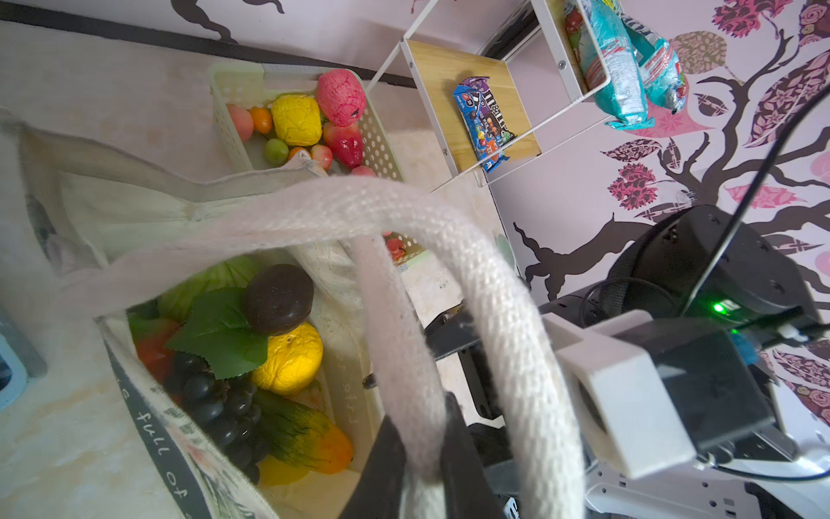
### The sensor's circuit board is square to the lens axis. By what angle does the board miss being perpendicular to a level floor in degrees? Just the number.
50

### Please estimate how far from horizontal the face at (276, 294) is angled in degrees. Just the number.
24

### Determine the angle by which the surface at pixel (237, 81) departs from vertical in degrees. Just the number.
6

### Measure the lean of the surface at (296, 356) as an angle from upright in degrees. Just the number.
76

